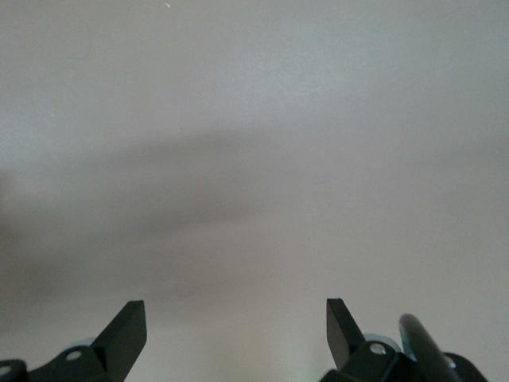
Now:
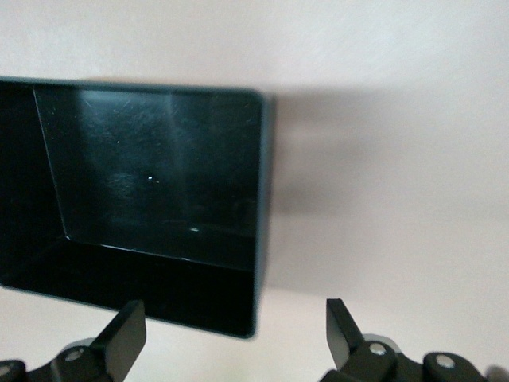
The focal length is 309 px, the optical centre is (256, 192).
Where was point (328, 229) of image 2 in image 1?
[383, 216]
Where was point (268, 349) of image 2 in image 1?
hidden
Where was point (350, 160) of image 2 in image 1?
[393, 167]
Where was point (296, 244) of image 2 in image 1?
[362, 232]
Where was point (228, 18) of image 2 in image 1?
[308, 88]
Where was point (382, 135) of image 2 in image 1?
[410, 148]
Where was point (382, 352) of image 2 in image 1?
on the gripper
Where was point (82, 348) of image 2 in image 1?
on the gripper
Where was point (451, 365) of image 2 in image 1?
on the gripper
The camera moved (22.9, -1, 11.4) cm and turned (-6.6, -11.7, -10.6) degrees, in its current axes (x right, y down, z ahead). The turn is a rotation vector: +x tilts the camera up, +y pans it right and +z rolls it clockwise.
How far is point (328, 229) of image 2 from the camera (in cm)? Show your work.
In image 1: (383, 216)
Lens distortion: small
With the camera's turn undone = (383, 216) rotated by (6.6, 11.7, 10.6) degrees = (459, 213)
Disparity in x = 459 - 328 = 131 px
Pixels from centre = 459 - 256 = 203 px
Depth = (focal length * move right - pixels from centre * move ahead) / disparity = (309 * 22.9 - 203 * 11.4) / 131 = (7076.1 - 2314.2) / 131 = 4761.9 / 131 = 36.4 cm
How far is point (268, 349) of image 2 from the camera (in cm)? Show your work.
In image 1: hidden, so can't triangulate
Depth by eye: about 45.2 cm
